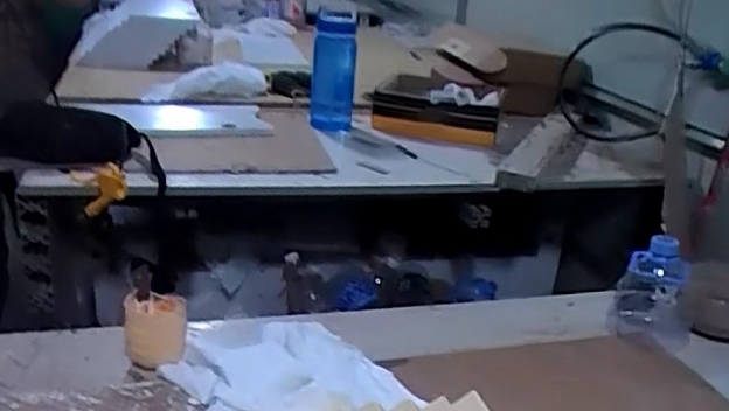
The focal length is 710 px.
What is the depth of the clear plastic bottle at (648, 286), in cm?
81.6
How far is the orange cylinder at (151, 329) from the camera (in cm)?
72.9
